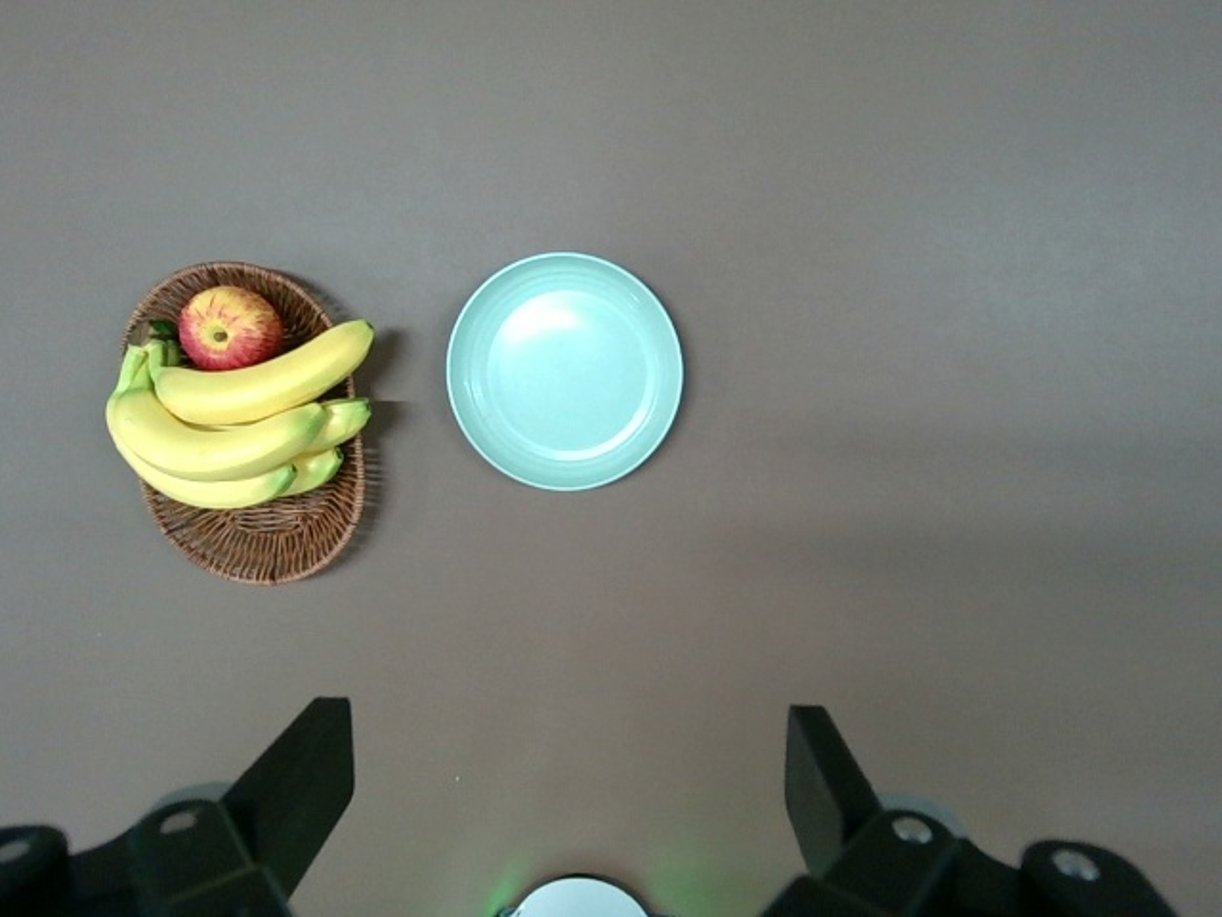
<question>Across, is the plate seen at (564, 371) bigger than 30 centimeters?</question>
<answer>No.</answer>
